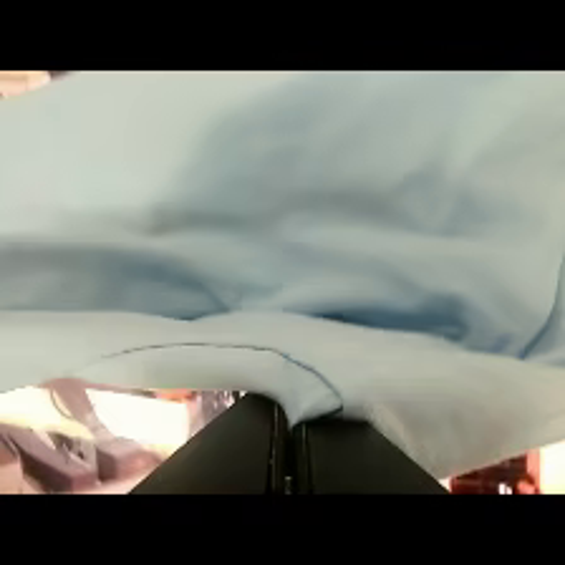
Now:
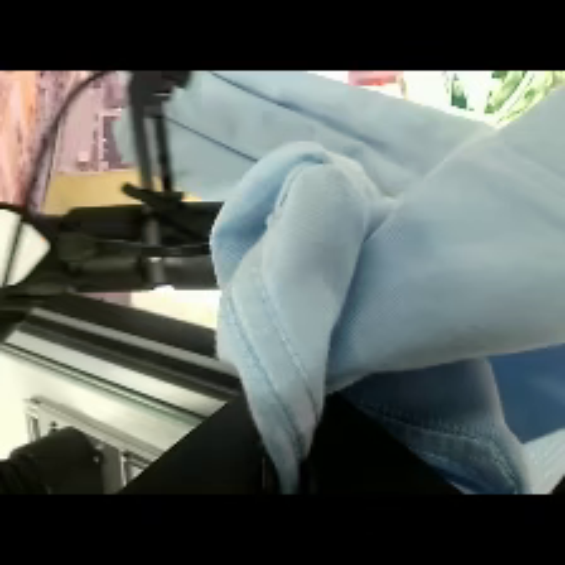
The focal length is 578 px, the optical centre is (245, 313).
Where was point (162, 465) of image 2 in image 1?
on the gripper
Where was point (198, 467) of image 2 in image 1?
on the gripper
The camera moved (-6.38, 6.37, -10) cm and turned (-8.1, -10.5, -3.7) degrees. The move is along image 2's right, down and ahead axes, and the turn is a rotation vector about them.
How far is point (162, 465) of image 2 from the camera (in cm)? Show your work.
Match in image 1: it moves with the camera, so can't triangulate
Depth ≈ 11.5 cm
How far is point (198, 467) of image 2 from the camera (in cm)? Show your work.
Match in image 1: it moves with the camera, so can't triangulate
Depth ≈ 11.2 cm
